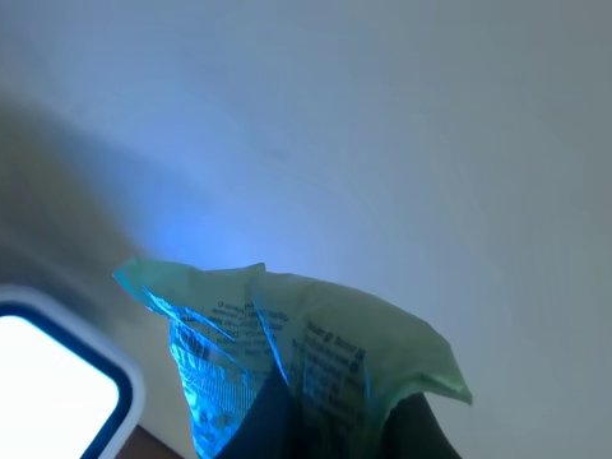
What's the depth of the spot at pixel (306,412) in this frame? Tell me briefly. Measured from the camera, the spot at pixel (306,412) is 7 centimeters away.
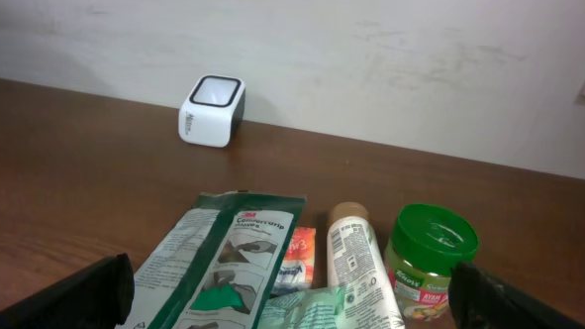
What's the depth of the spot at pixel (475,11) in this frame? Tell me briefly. Measured from the camera, the spot at pixel (475,11) is 49 centimeters away.
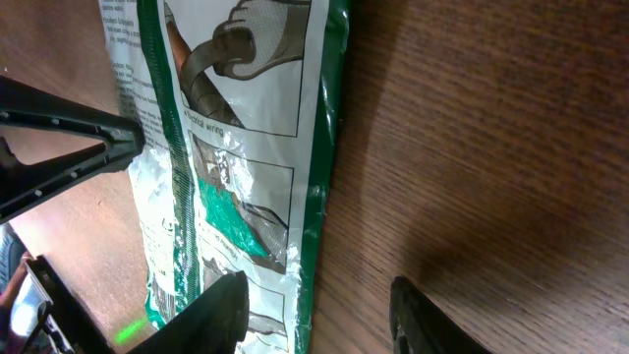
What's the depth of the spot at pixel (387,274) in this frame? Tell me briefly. Measured from the camera, the spot at pixel (387,274) is 10 centimeters away.
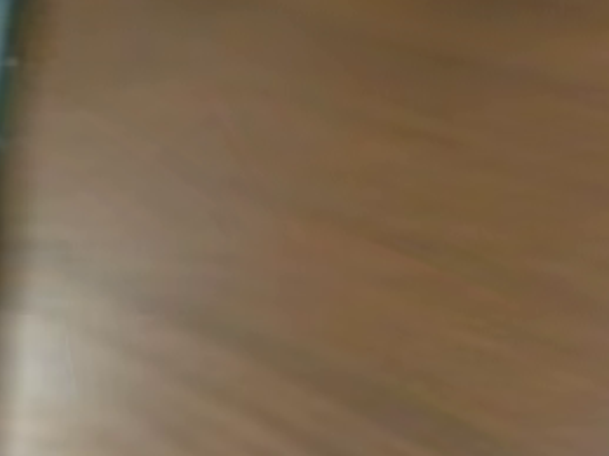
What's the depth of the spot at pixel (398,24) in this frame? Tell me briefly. Measured from the camera, the spot at pixel (398,24) is 20 centimeters away.
